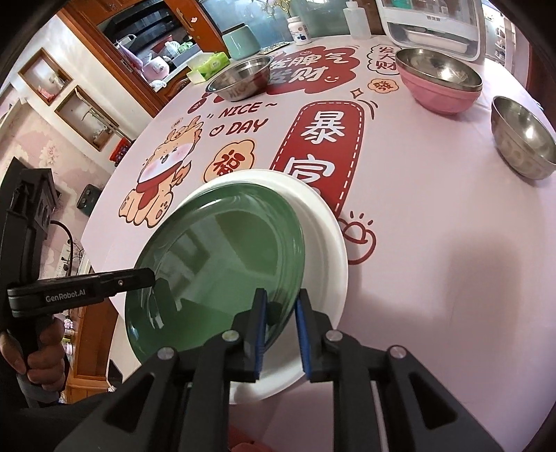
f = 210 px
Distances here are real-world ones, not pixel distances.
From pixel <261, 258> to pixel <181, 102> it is 65.4 cm.
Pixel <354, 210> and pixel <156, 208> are 29.0 cm apart.
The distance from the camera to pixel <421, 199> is 15.5 cm.
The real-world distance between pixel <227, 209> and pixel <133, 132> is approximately 188.5 cm.
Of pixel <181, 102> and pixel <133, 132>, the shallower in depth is pixel <181, 102>.
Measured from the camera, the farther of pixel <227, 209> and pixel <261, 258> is pixel <227, 209>.
